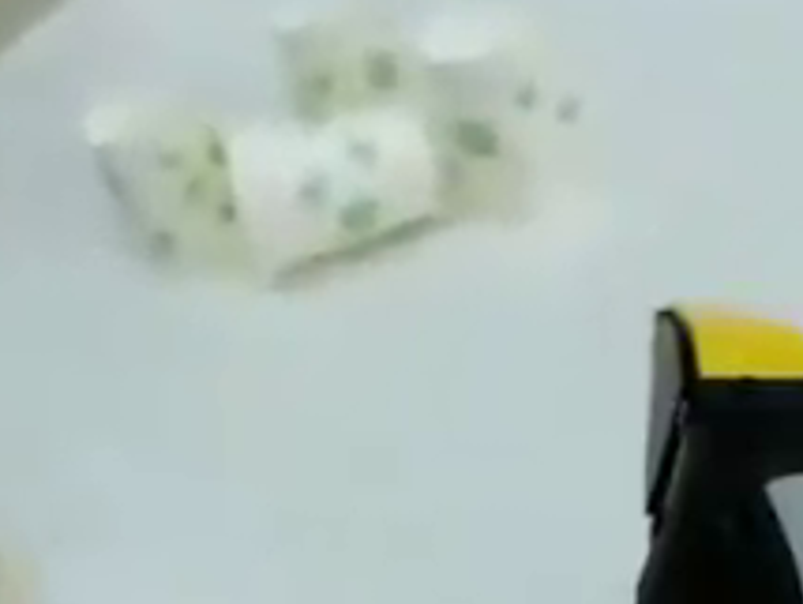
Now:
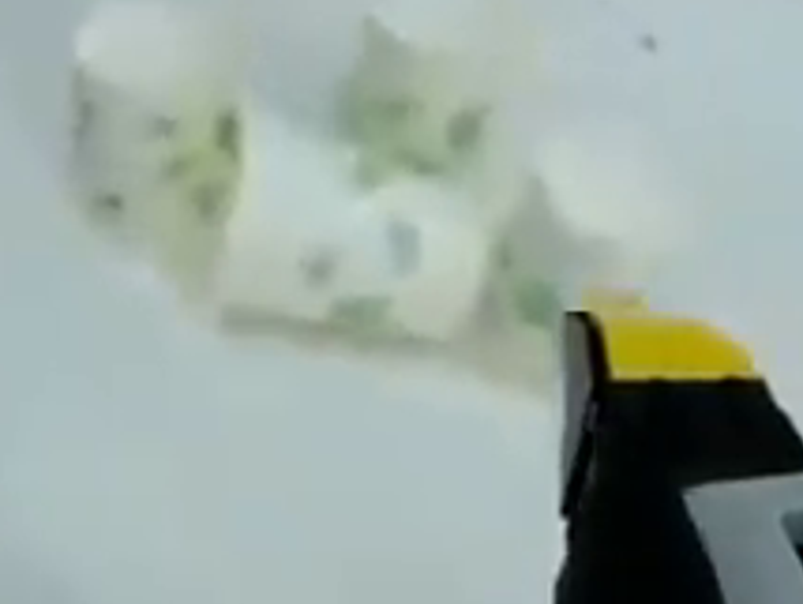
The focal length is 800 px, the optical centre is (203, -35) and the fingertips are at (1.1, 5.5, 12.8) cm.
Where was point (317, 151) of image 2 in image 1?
[279, 125]
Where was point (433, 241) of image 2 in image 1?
[385, 142]
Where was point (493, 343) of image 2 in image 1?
[463, 189]
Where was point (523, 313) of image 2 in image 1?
[467, 148]
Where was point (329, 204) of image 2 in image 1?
[297, 148]
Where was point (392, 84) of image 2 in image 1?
[313, 64]
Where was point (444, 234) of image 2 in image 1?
[392, 134]
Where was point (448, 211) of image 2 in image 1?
[389, 121]
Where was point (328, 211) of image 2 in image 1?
[298, 152]
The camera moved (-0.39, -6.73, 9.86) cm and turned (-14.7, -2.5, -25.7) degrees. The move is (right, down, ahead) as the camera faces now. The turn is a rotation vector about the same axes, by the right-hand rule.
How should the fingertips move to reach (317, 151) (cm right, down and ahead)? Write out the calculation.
Match in image 1: (279, 125)
Lens distortion: small
With the camera's turn undone = (279, 125) rotated by (14.7, 2.5, 25.7) degrees = (281, -51)
Disparity in y = -51 − 151 = -202 px
Pixels from centre = -51 − (-35) = -16 px
Depth = (focal length × move down − pixels from centre × move ahead) ÷ disparity = (800 × (-6.73) − (-16) × 9.86) ÷ (-202) = (-5384 − (-157.76)) ÷ (-202) = -5226.24 ÷ (-202) = 25.9 cm
Right of the camera ≈ 3.8 cm
Down from the camera ≈ 6.2 cm
Offset = (right, down, depth) − fingertips = (3.8, 6.2, 25.9) − (1.1, 5.5, 12.8) = (2.7, 0.7, 13.1) cm
Between the fingers? no
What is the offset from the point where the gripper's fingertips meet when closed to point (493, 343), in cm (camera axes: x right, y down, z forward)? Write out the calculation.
Match in image 1: (463, 189)
Lens distortion: too large to triangulate
Depth ≈ 23.7 cm
Right of the camera ≈ 9.9 cm
Down from the camera ≈ 12.9 cm
Offset = (right, down, depth) − fingertips = (9.9, 12.9, 23.7) − (1.1, 5.5, 12.8) = (8.8, 7.4, 10.9) cm
Between the fingers? no
